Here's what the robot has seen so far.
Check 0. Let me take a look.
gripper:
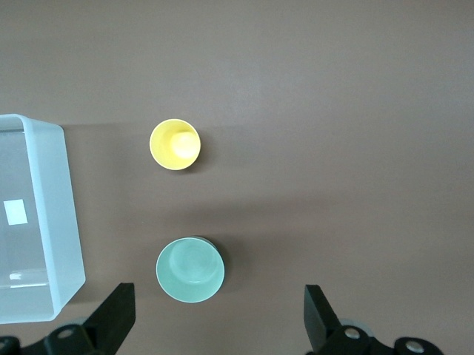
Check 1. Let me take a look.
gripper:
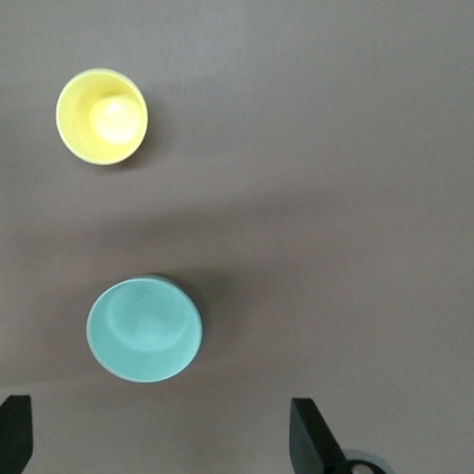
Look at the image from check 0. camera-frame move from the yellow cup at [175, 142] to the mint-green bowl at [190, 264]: 1.9 cm to the right, 23.0 cm down and 4.3 cm forward
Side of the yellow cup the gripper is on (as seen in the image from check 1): right
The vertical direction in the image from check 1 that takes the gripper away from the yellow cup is down.
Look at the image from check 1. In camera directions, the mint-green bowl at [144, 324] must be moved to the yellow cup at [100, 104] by 3.4 cm to the left, 23.3 cm up and 8.3 cm back.
